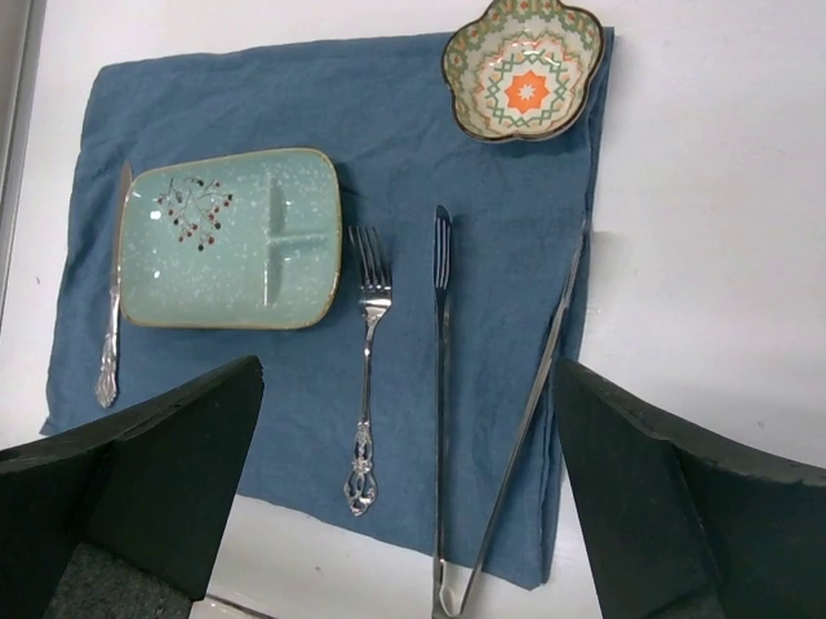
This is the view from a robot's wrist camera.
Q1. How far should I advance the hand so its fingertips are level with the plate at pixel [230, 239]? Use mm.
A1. 224 millimeters

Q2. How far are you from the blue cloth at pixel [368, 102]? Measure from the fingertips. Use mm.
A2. 290 millimeters

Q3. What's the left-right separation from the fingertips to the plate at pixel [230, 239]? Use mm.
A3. 154 millimeters to the left

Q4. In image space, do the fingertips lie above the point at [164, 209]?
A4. no

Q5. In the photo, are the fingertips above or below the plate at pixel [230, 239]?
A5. below

